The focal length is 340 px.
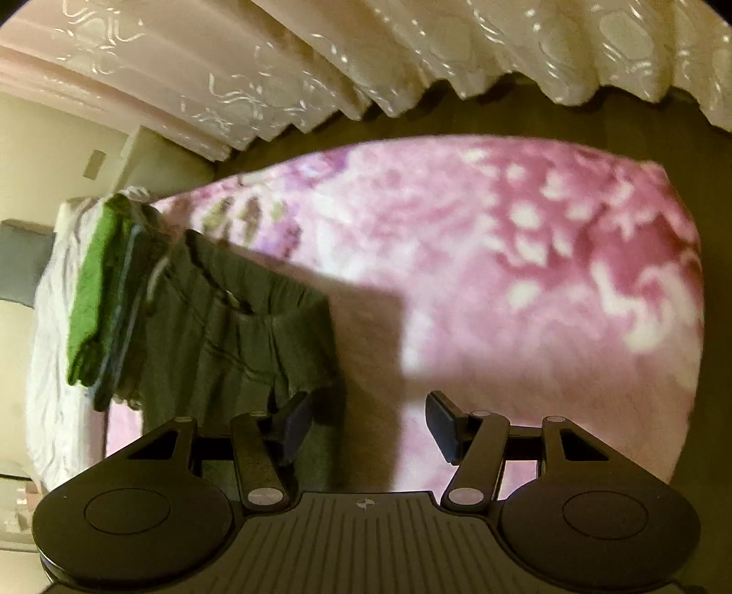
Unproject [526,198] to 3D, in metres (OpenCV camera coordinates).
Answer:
(0.085, -0.063, 0.160)

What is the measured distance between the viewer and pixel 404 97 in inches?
31.38

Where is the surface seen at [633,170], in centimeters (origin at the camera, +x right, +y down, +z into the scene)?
(14.2, -7.8, 12.8)

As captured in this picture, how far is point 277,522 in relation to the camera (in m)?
0.050

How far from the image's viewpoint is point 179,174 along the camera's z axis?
1421mm

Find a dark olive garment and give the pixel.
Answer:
(238,329)

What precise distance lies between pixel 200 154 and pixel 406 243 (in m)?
1.746

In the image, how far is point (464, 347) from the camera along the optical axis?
0.167 metres

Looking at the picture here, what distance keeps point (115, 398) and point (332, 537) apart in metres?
0.589

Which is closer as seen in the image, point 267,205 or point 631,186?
point 631,186

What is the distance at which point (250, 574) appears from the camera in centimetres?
3.7

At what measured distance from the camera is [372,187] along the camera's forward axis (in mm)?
227

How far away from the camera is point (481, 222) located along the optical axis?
6.80 inches

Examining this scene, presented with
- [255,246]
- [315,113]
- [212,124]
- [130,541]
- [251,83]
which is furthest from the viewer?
[212,124]

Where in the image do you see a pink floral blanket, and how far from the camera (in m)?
(526, 256), 0.155 m

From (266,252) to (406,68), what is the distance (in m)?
0.773

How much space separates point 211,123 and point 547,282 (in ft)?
5.085

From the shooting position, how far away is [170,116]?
1.155 m

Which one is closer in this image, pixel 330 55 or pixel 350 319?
pixel 350 319
